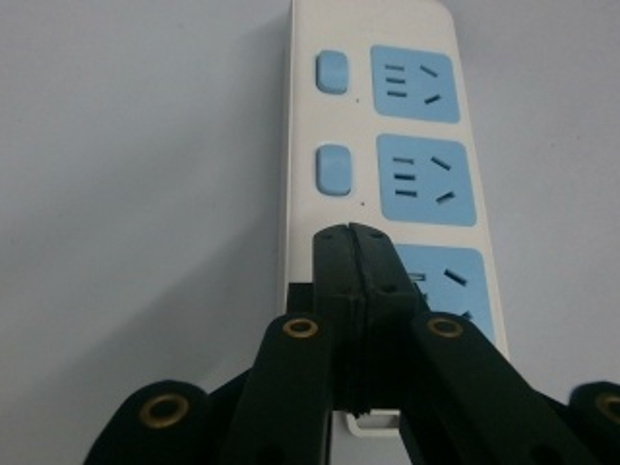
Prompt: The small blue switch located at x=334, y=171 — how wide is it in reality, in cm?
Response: Around 1.2 centimeters.

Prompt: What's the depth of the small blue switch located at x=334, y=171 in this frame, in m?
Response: Around 0.143 meters.

